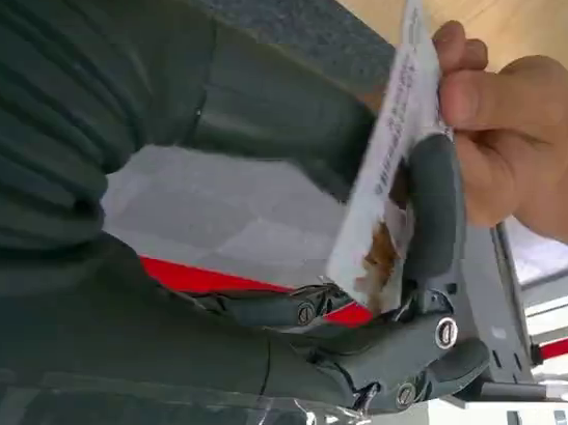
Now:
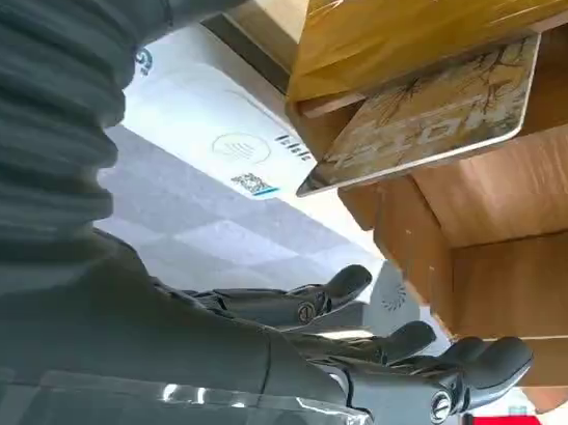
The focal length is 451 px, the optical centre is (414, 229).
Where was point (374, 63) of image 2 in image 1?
out of view
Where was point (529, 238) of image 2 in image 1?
out of view
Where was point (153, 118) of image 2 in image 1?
out of view
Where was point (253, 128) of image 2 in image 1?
out of view
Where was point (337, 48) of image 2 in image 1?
out of view
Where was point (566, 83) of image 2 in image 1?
out of view
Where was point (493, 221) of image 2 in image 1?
out of view
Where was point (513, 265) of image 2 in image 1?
out of view
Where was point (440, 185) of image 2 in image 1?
out of view
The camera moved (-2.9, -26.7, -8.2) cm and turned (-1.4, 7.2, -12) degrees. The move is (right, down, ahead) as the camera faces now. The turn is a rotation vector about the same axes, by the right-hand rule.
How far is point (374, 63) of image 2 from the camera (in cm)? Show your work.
In image 1: out of view, so can't triangulate
Estimated depth ≈ 15.0 cm
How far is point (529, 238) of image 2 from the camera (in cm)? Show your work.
In image 1: out of view, so can't triangulate
Estimated depth ≈ 24.8 cm
